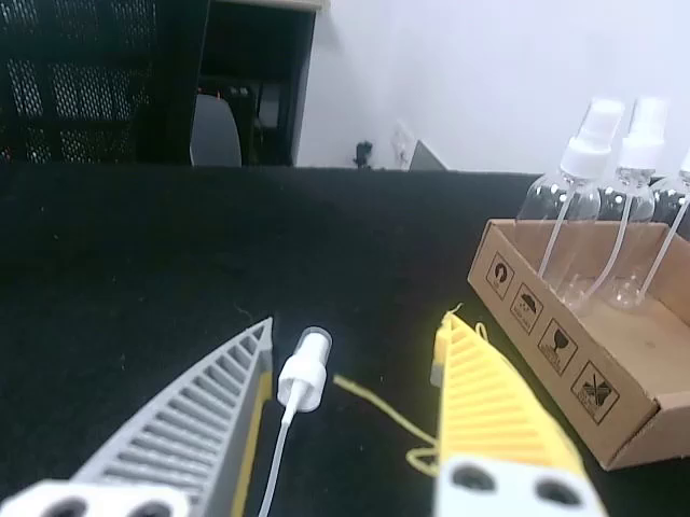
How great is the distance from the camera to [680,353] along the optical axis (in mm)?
335

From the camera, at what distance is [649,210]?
0.32 m

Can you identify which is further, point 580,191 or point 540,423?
point 580,191

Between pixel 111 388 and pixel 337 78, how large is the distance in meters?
1.82

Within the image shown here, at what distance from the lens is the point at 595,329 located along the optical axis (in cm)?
34.7

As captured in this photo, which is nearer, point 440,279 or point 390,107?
point 440,279

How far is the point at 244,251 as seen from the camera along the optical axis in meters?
0.36

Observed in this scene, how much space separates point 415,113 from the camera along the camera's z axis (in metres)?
1.63

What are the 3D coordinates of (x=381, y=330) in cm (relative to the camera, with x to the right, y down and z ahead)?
(3.0, 4.9, 30.9)

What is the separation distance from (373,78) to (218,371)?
6.359ft

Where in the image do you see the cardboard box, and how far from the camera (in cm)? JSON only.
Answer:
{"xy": [561, 349], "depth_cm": 27.1}

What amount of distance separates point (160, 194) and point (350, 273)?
17.4 cm

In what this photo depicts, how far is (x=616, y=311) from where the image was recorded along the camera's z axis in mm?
364

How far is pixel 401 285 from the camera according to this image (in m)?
0.35

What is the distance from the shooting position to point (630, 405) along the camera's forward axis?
22.5 centimetres

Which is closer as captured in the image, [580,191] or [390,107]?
[580,191]

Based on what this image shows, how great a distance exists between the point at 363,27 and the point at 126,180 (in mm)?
1608

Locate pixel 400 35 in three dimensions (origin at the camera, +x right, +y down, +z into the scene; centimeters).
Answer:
(24.0, -77.4, 174.8)
